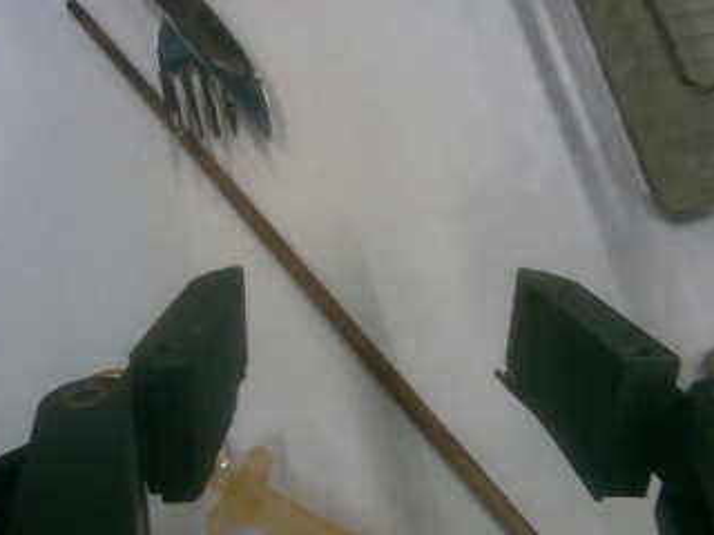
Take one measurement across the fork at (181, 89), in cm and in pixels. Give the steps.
Physical size ~ 1.9 cm
Opposite edges: (165, 102), (206, 70)
Size in pixels = sqrt((206 - 165)**2 + (102 - 70)**2) = 52 px
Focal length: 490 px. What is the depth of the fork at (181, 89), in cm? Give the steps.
Depth = focal length * physical size / size in pixels = 490 * 1.9 / 52 = 17.9 cm
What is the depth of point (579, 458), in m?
0.08
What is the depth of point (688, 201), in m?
0.16
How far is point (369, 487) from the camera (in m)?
0.15
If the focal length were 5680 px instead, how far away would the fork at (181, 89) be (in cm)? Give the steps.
Depth = focal length * physical size / size in pixels = 5680 * 1.9 / 52 = 207.5 cm
